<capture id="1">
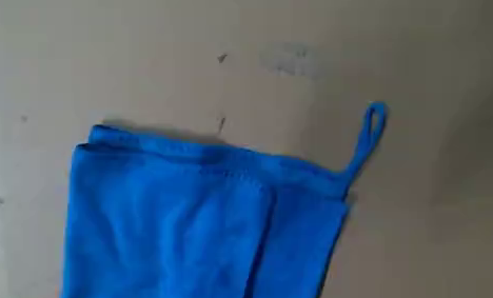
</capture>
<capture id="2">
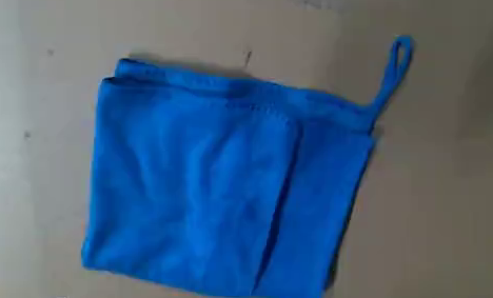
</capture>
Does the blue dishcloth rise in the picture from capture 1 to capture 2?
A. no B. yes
B. yes
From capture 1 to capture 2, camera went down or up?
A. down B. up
A. down
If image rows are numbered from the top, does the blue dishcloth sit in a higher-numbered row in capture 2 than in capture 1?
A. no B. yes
A. no
